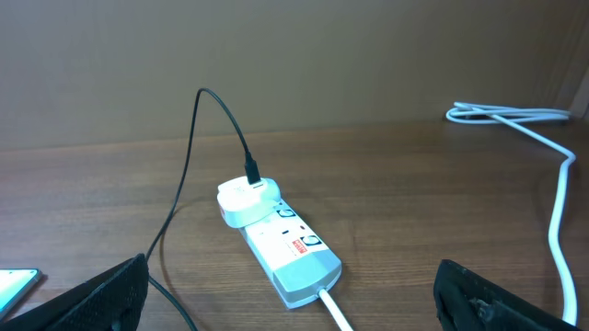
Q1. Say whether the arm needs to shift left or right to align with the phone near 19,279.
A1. left

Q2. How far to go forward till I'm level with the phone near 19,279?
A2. roughly 0.161 m

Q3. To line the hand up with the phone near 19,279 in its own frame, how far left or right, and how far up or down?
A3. left: 0.289 m and down: 0.171 m

